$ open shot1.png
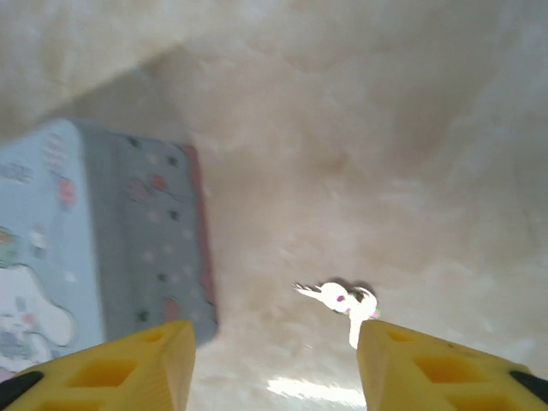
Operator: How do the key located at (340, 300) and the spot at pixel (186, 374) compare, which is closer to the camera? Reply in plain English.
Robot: That's the spot at pixel (186, 374).
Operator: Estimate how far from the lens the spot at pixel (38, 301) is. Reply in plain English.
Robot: It's roughly 16.1 cm from the lens.
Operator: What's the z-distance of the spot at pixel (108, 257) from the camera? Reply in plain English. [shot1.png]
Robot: Its depth is about 14.4 cm.
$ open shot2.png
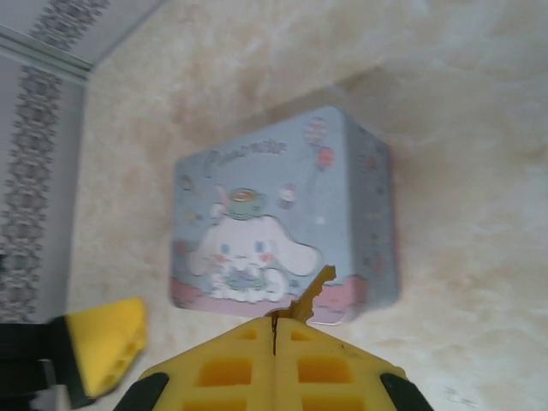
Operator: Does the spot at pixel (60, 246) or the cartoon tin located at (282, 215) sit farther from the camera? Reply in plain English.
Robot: The spot at pixel (60, 246) is the more distant one.
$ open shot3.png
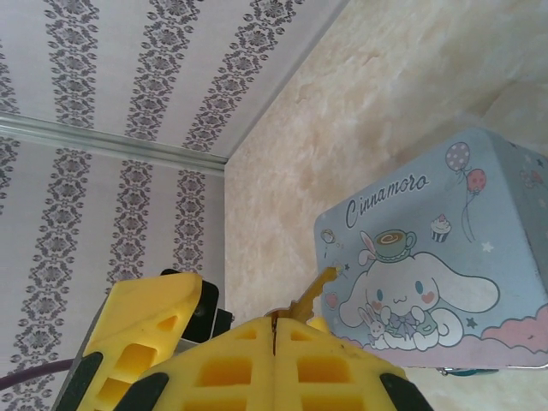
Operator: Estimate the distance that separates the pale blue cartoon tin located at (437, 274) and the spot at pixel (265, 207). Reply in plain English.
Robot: About 42.5 cm.
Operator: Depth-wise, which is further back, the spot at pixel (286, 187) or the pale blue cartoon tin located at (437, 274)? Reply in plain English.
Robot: The spot at pixel (286, 187) sits farther back.
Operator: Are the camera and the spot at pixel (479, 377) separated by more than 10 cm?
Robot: yes
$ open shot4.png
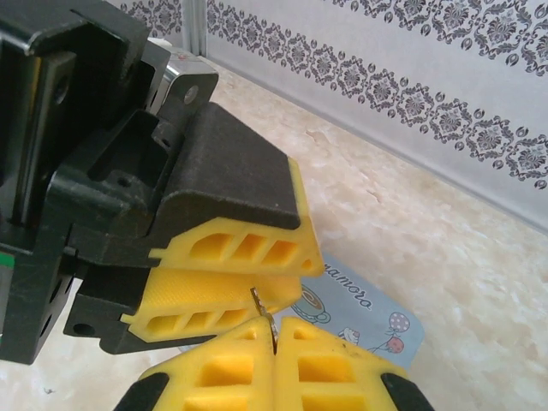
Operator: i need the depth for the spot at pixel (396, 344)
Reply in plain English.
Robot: Roughly 24.4 cm from the viewpoint.
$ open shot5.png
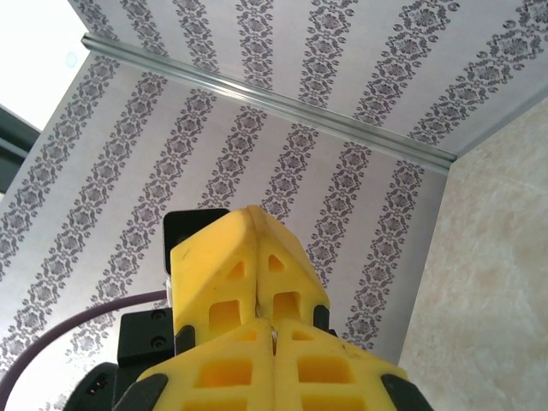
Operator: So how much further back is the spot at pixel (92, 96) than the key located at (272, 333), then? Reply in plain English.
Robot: by 75.6 cm
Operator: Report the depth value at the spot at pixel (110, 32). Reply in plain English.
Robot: Its depth is about 81.1 cm.
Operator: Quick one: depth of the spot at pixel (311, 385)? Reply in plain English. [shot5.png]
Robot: Close to 6.0 cm.
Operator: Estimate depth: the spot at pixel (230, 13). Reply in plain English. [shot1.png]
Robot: Its depth is about 19.0 cm.
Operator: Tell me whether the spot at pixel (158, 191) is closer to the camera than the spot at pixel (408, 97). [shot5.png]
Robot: no
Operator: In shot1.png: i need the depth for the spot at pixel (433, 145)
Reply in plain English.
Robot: Its depth is about 14.1 cm.
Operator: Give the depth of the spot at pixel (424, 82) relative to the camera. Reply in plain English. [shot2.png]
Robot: Somewhere near 24.2 cm.
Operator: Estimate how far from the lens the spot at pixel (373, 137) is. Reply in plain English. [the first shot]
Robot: Maybe 15.3 cm.
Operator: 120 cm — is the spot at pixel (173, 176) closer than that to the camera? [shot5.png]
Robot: yes
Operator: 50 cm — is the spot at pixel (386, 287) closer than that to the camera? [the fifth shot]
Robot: no
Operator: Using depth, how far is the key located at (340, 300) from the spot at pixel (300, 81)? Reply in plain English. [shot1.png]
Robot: It comes to 11.1 cm.
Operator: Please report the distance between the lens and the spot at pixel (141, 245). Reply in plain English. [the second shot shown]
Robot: 47.5 cm from the camera.
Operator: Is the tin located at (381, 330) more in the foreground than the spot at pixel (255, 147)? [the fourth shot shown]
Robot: no
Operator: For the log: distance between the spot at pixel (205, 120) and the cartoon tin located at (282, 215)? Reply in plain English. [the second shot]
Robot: Straight line: 24.3 cm.
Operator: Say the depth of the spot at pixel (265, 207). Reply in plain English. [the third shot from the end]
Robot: It's 60.8 cm away.
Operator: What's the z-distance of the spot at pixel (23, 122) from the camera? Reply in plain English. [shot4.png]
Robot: 6.0 cm from the camera.
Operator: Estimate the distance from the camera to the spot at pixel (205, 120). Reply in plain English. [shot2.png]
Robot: I'd estimate 41.1 cm.
